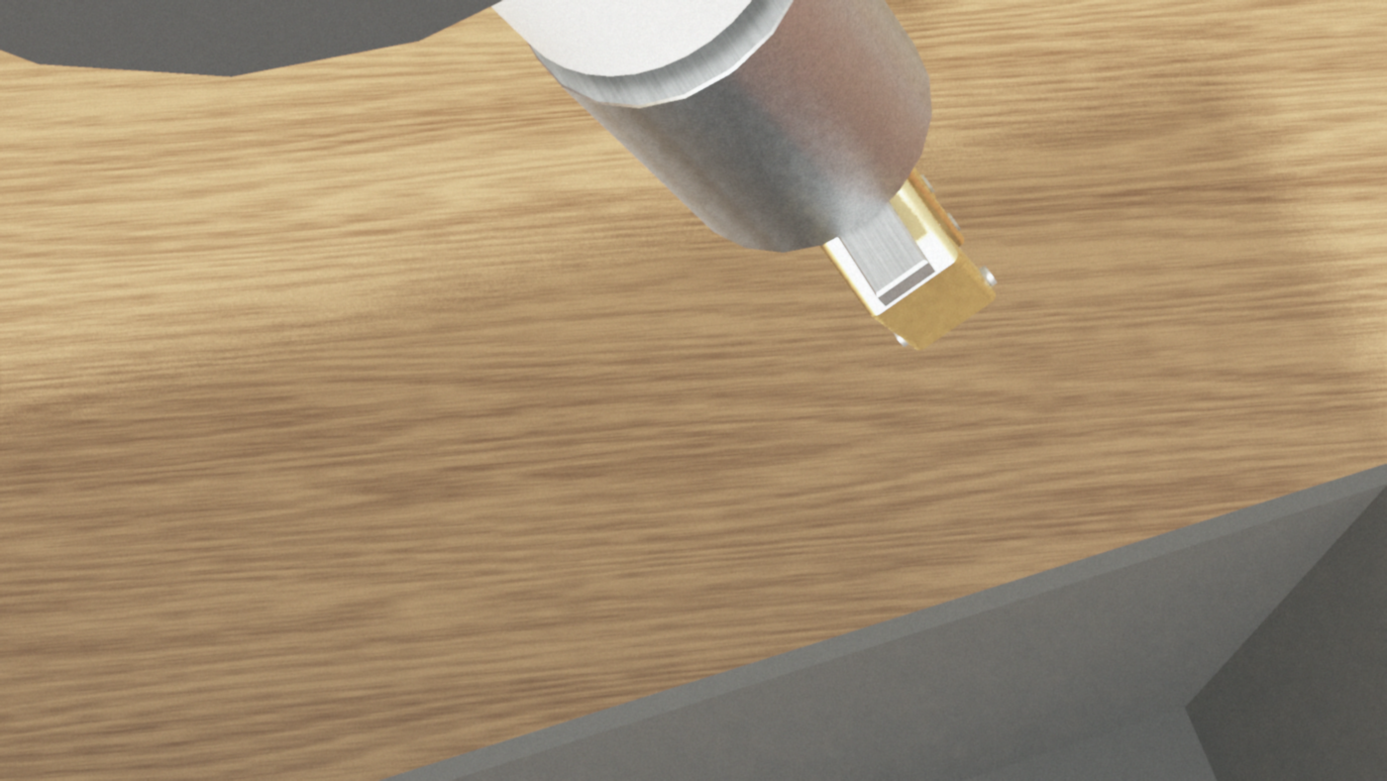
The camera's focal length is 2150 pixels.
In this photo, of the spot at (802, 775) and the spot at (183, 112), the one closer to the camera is the spot at (802, 775).
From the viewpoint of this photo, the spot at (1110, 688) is 535 mm away.
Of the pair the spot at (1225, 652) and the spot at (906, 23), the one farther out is the spot at (906, 23).
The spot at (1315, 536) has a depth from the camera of 462 mm.
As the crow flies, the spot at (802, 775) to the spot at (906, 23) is 276 mm.
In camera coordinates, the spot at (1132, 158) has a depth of 668 mm.
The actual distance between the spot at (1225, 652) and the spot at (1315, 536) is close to 88 mm.
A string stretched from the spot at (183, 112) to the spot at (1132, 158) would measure 293 mm.
